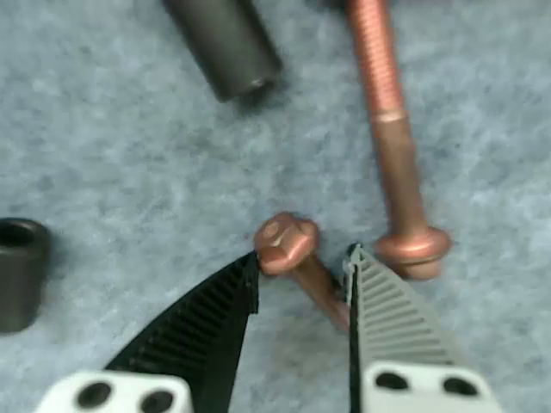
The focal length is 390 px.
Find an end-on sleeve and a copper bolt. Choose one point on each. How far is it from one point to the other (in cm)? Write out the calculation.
End-on sleeve: pixel (20, 272), depth ~ 11.0 cm
Copper bolt: pixel (289, 245), depth ~ 10.3 cm
Offset across the image ~ 7.6 cm
Depth offset = 11.0 - 10.3 = 0.7 cm
Total distance = sqrt(offset across the image**2 + depth offset**2) = sqrt(7.6**2 + 0.7**2) = 7.6 cm
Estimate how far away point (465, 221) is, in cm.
11.4
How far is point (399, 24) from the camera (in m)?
0.094
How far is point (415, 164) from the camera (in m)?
0.102
